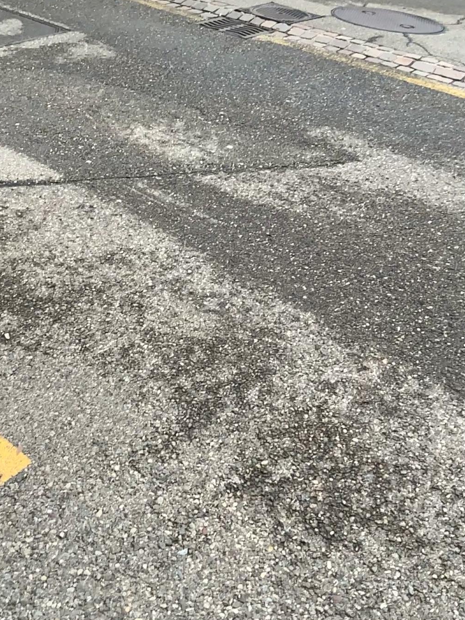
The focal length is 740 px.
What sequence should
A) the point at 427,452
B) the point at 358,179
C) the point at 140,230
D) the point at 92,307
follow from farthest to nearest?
the point at 358,179, the point at 140,230, the point at 92,307, the point at 427,452

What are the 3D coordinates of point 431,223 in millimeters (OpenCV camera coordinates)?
(905, -393, 3384)

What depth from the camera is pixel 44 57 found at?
15.7ft

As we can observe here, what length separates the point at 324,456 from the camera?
7.09ft

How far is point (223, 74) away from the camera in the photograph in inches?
191

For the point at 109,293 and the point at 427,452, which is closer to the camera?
the point at 427,452

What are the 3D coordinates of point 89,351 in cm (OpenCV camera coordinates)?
(-48, 14, 243)

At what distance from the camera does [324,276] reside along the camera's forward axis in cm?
293

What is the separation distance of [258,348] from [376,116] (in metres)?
2.44

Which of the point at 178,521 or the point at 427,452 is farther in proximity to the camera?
the point at 427,452

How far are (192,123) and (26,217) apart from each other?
1.38 m

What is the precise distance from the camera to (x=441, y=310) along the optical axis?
2817mm

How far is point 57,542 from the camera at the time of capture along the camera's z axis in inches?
71.9

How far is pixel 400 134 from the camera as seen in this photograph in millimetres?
4243

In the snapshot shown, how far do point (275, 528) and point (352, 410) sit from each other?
0.53m

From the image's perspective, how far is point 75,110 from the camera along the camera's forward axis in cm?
410

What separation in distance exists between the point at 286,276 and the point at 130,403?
36.8 inches

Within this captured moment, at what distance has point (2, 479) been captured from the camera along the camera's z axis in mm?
1960

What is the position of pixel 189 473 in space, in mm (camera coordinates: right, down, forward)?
(-120, 451, 2058)

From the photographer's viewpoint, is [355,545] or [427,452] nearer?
[355,545]

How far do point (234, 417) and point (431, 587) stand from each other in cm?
72

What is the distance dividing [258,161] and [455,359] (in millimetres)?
1634

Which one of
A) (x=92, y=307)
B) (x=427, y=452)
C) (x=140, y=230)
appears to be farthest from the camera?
(x=140, y=230)
